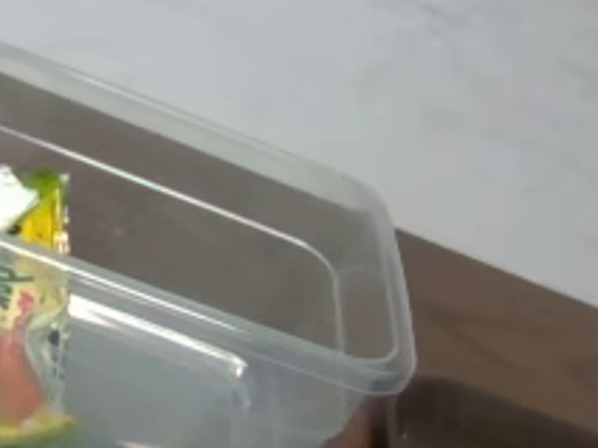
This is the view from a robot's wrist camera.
Pixel column 131, row 38 and pixel column 325, row 277: which one is nearer to the camera?
pixel column 325, row 277
From where this photo was taken, how far away is pixel column 193, row 339 in m? Leave out the unit.
0.259
Pixel column 382, row 401 or pixel column 148, row 308, which one's closer?
pixel column 148, row 308
I want to know how far pixel column 97, row 373 is from the camera. Measure in m. Leave out the unit.
0.267
what is distance between pixel column 97, row 373 and pixel column 399, row 38
Measure in m. Leave out the unit.
0.378
Give the depth of pixel column 399, row 38 relative to the camera. Measure in m. Leave out the unit.
0.589
Could you tell me how far apart pixel column 148, row 308 and pixel column 325, row 277 really are in m? Leave out the unit.
0.130
Roughly how far is pixel column 193, row 339 from pixel column 382, row 401 in the actual scene in m? Leave out the unit.
0.207
